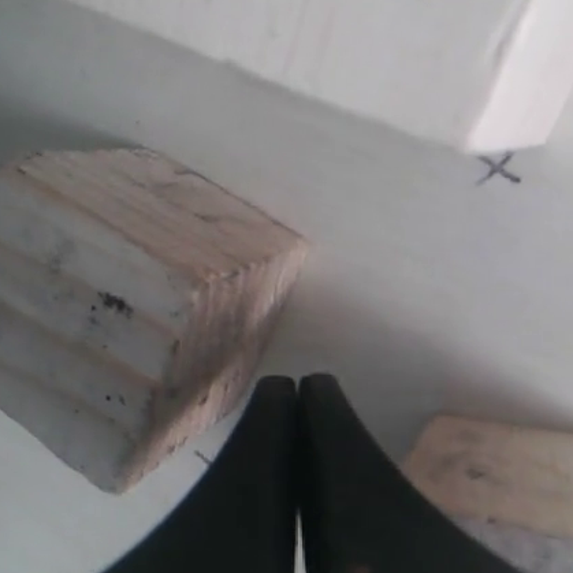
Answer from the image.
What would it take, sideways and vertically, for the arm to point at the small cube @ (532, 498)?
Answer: Right 4.0 centimetres / down 0.8 centimetres
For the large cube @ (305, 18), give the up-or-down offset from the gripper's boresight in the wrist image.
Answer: Up 7.1 centimetres
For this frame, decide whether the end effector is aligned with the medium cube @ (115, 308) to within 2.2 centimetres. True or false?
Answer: False
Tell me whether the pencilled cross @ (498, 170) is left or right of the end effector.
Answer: Right
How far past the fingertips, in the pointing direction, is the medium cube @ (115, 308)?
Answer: 1.2 centimetres
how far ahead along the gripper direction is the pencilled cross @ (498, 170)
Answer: 3.4 centimetres
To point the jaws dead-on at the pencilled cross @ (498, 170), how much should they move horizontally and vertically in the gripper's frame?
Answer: Right 4.2 centimetres / up 3.8 centimetres
